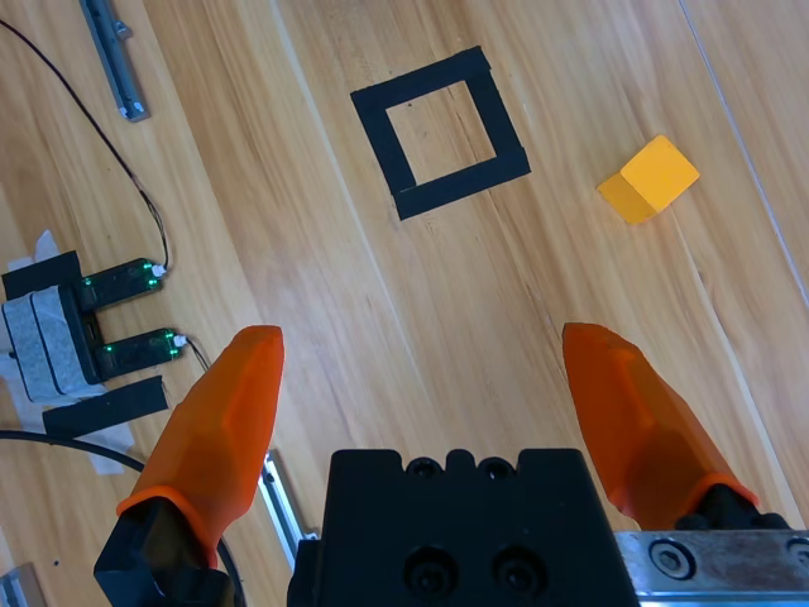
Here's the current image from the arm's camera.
Quick one: tapping the black tape rectangle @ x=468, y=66 to move it nearer the yellow cube @ x=659, y=173. right or left side, as seen in the image?
[A] left
[B] right
Answer: A
If a robot asked for the leftmost of the black tape rectangle and the yellow cube @ x=659, y=173 picked the black tape rectangle, did it make a mistake?
[A] no
[B] yes
Answer: A
Would making a life-size cutout of the yellow cube @ x=659, y=173 as large as the black tape rectangle really is require scaling it up?
[A] yes
[B] no
Answer: A
Lit by the same flash from equal distance, which of the yellow cube @ x=659, y=173 or the black tape rectangle would block more of the light?
[A] the black tape rectangle
[B] the yellow cube
Answer: A
If the picture were mirrored top-to-bottom, would the black tape rectangle then sit nearer the top edge than the yellow cube @ x=659, y=173?
[A] yes
[B] no
Answer: B
